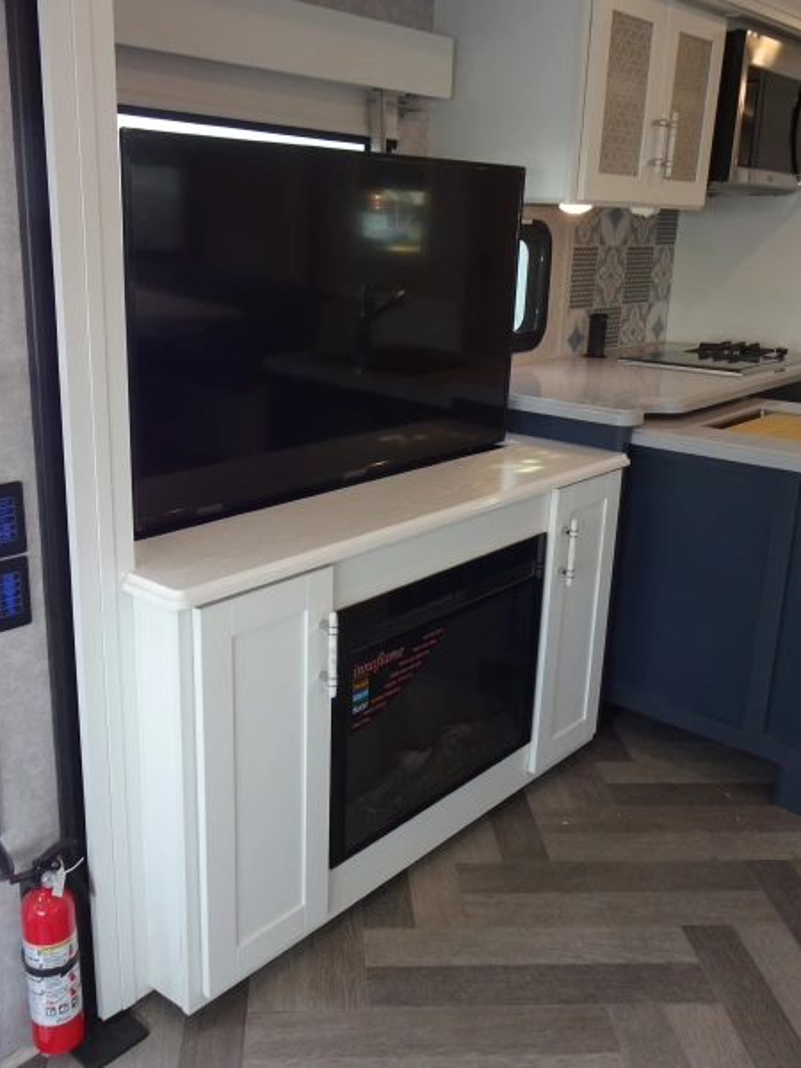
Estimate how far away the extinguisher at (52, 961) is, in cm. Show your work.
Opposite edges: (52, 848), (56, 1055)
True span ≈ 32.5 cm
Span in pixels = sqrt((56 - 52)^2 + (1055 - 848)^2) = 207 px
Focal length ≈ 990 px
Distance = focal length * true span / span in pixels = 990 * 32.5 / 207 = 155.4 cm
